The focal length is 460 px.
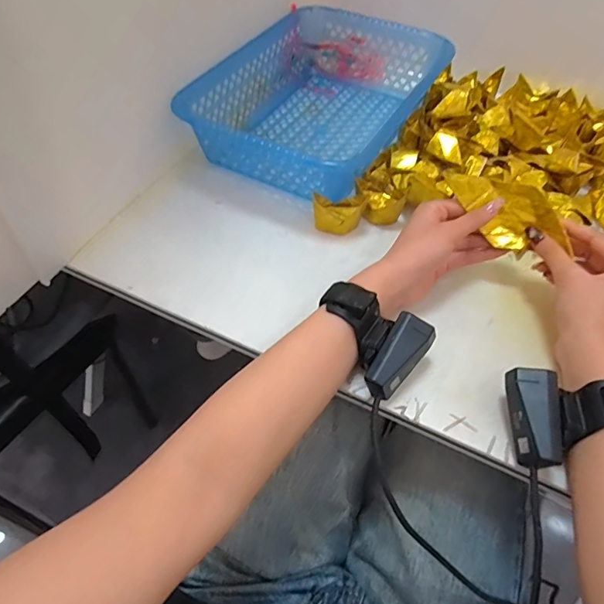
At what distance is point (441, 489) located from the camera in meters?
0.412

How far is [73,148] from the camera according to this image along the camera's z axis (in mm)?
393

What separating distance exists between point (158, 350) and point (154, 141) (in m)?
0.495

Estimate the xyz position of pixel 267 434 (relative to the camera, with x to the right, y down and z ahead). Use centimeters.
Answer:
(-2.3, 9.0, 31.1)

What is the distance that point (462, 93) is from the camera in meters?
0.562

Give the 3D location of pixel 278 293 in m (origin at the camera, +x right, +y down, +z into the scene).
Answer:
(-0.024, -0.008, 0.452)

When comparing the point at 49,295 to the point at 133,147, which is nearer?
the point at 133,147

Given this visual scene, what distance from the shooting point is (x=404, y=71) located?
0.654 meters

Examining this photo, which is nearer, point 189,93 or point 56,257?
point 56,257

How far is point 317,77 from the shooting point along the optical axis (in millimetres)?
709

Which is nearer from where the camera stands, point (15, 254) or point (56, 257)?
point (15, 254)

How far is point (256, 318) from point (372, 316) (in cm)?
11.4

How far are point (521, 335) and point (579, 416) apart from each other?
0.104 metres

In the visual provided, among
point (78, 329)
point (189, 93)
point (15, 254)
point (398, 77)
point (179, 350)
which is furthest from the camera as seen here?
point (179, 350)

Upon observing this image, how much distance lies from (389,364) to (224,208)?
0.909 feet

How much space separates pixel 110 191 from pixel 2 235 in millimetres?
116

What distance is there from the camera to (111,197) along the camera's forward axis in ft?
1.560

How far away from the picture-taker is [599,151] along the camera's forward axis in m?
0.554

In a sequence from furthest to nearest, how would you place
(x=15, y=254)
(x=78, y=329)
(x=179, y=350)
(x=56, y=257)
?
(x=179, y=350) > (x=78, y=329) > (x=56, y=257) > (x=15, y=254)

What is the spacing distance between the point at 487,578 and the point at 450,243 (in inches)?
11.38

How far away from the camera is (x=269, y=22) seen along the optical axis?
0.622 m

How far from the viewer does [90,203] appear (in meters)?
0.445

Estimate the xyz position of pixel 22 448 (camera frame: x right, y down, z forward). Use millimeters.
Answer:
(-643, 337, 1050)
